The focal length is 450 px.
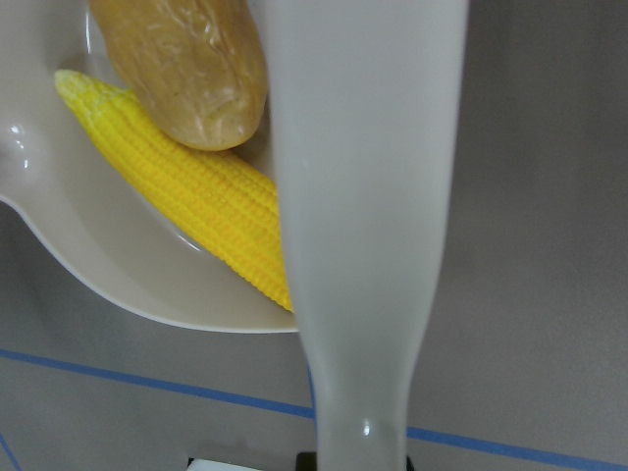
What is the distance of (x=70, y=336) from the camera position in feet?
1.261

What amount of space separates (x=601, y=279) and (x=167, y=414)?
0.344 meters

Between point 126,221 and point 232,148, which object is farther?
point 126,221

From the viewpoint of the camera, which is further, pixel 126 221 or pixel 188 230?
pixel 126 221

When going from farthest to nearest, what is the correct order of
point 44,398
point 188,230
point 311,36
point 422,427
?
point 44,398 → point 422,427 → point 188,230 → point 311,36

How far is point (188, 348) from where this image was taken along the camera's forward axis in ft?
1.126

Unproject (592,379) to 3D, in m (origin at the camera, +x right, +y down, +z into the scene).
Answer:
(0.152, 0.080, 0.249)

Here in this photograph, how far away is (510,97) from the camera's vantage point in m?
0.199

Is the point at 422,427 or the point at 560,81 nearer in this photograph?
the point at 560,81

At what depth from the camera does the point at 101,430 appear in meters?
0.438

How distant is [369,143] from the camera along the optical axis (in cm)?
11.4

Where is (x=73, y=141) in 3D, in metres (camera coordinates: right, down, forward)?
(-0.131, -0.050, 0.245)

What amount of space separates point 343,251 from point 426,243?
0.076ft

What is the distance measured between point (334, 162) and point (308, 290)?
0.035 meters

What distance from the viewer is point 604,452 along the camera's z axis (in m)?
0.268

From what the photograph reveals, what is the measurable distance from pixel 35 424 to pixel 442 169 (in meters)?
0.527

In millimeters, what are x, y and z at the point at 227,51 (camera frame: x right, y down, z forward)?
(-35, -72, 178)

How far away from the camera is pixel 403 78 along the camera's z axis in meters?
0.114

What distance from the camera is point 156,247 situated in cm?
26.7

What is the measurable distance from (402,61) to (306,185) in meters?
0.039

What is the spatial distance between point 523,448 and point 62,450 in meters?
0.459

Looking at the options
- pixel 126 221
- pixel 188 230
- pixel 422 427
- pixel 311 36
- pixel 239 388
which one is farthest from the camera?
pixel 239 388

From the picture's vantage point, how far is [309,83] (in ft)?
0.374
